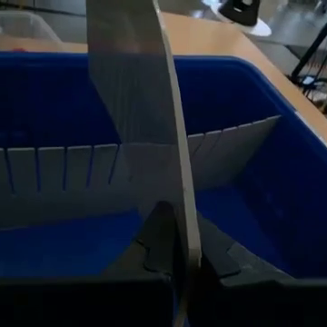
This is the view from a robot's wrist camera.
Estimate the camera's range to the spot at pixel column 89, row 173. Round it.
Maybe 0.39 m.
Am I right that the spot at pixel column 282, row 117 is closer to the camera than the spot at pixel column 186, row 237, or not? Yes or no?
No.
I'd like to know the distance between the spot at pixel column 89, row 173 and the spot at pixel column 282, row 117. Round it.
Around 0.33 m, point to point.
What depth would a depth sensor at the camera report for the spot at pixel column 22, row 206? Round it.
Somewhere near 0.40 m.
